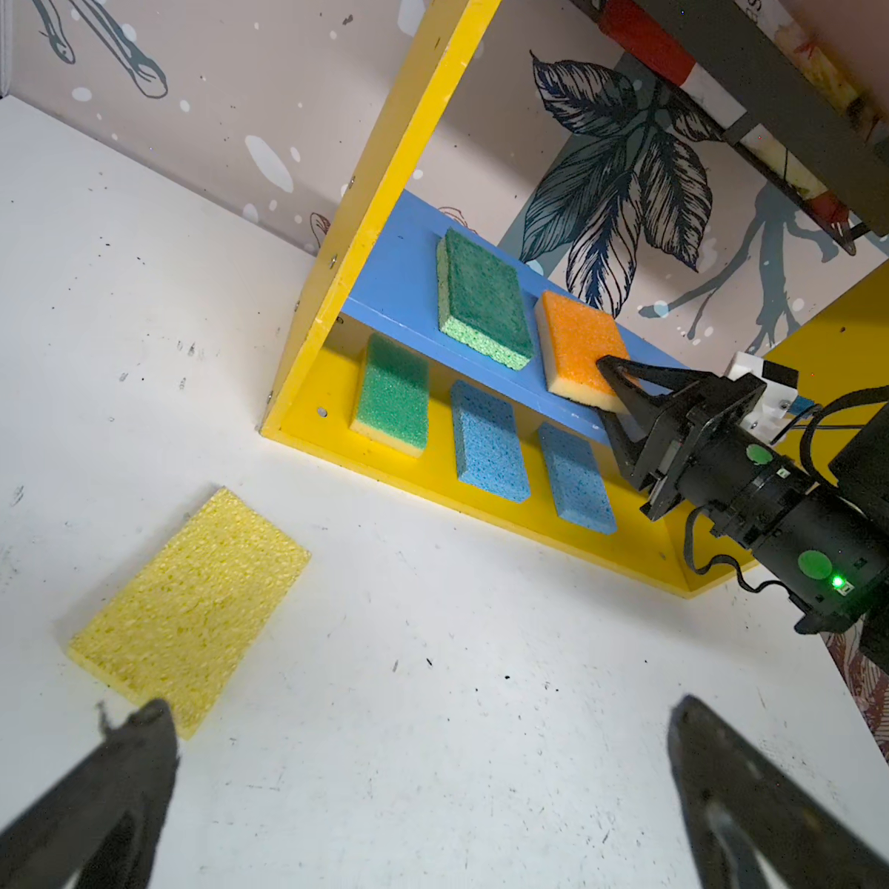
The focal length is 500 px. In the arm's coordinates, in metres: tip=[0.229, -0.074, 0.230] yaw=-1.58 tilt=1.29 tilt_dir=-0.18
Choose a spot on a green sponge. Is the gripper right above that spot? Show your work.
Green sponge: pixel (390, 412)
Going straight down, the gripper lands at: (170, 865)
Offset right in the image: about 0.086 m
Offset up in the image: about 0.297 m
Image right, in the arm's axes = (cos(yaw), sin(yaw)) = (cos(-1.58), sin(-1.58)) = (-0.009, -1.000)
Image up, in the arm's axes = (-sin(yaw), cos(yaw)) = (1.000, -0.009)
Move = offset right * image right + offset up * image up = 0.086 * (-0.009, -1.000) + 0.297 * (1.000, -0.009) = (0.296, -0.089) m
New position = tip + move = (0.229, -0.074) + (0.296, -0.089) = (0.525, -0.163) m
Length of the move = sqrt(0.296^2 + (-0.089)^2) = 0.309 m
Lined up (within 0.02 m)? 0.309 >= 0.02, so no
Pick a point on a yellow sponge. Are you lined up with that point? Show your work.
Yellow sponge: pixel (168, 640)
Going straight down, the gripper lands at: (170, 865)
Offset right in the image: about -0.032 m
Offset up in the image: about 0.086 m
Image right, in the arm's axes = (cos(yaw), sin(yaw)) = (cos(-1.58), sin(-1.58)) = (-0.009, -1.000)
Image up, in the arm's axes = (-sin(yaw), cos(yaw)) = (1.000, -0.009)
Move = offset right * image right + offset up * image up = -0.032 * (-0.009, -1.000) + 0.086 * (1.000, -0.009) = (0.086, 0.031) m
New position = tip + move = (0.229, -0.074) + (0.086, 0.031) = (0.315, -0.043) m
Length of the move = sqrt(0.086^2 + 0.031^2) = 0.091 m
Lined up (within 0.02 m)? 0.091 >= 0.02, so no
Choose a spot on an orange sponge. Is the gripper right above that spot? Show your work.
Orange sponge: pixel (578, 331)
Going straight down, the gripper lands at: (170, 865)
Offset right in the image: about 0.194 m
Offset up in the image: about 0.324 m
Image right, in the arm's axes = (cos(yaw), sin(yaw)) = (cos(-1.58), sin(-1.58)) = (-0.009, -1.000)
Image up, in the arm's axes = (-sin(yaw), cos(yaw)) = (1.000, -0.009)
Move = offset right * image right + offset up * image up = 0.194 * (-0.009, -1.000) + 0.324 * (1.000, -0.009) = (0.322, -0.197) m
New position = tip + move = (0.229, -0.074) + (0.322, -0.197) = (0.551, -0.271) m
Length of the move = sqrt(0.322^2 + (-0.197)^2) = 0.377 m
Lined up (within 0.02 m)? 0.377 >= 0.02, so no
